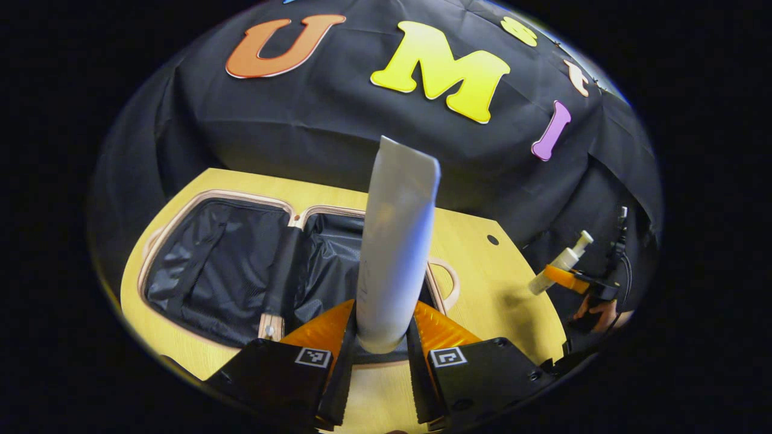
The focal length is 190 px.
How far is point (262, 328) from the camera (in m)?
0.136
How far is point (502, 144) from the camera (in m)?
0.469
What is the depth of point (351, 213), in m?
0.355
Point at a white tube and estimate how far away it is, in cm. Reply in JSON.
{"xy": [406, 170], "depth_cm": 6.6}
